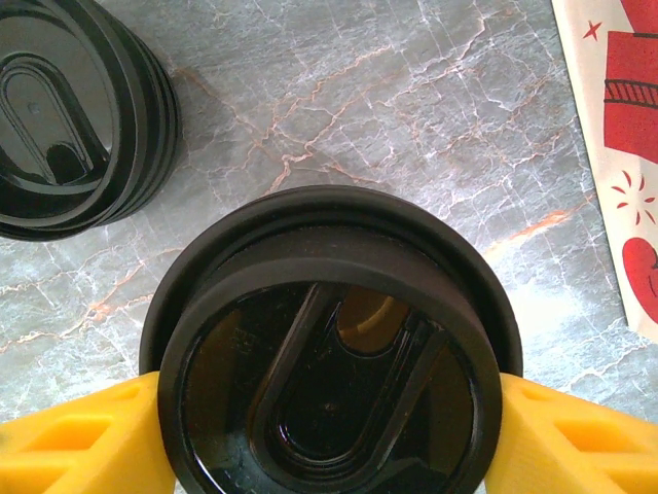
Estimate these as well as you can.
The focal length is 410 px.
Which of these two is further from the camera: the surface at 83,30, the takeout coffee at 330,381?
the surface at 83,30
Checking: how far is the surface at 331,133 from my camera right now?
187 millimetres
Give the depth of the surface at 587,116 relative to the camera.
181 millimetres
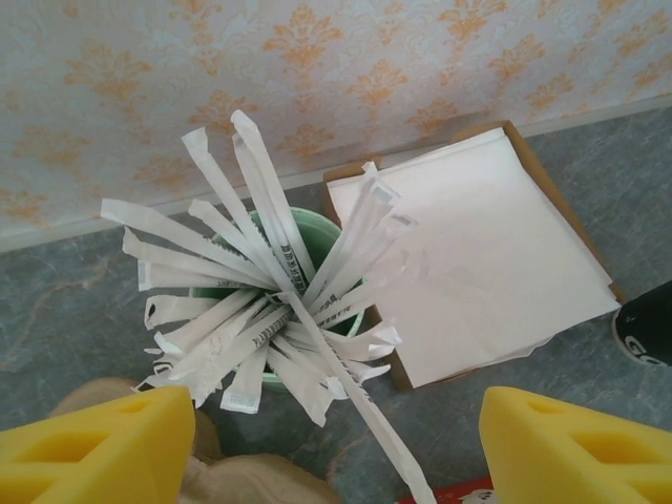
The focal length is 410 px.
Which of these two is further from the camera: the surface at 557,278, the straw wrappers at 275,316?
the surface at 557,278
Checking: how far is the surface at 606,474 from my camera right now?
57 millimetres
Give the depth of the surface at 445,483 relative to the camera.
348 millimetres
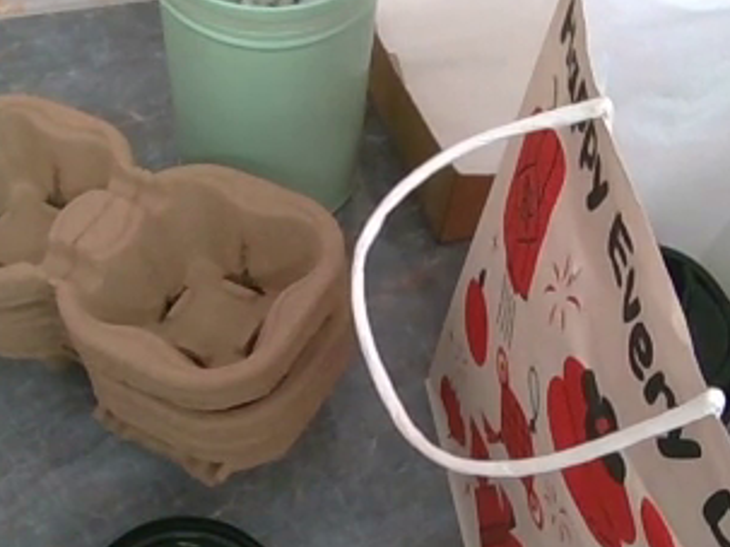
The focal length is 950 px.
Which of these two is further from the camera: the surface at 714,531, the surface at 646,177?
the surface at 646,177
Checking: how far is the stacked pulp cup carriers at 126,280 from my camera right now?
398 millimetres
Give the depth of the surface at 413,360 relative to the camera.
494 millimetres
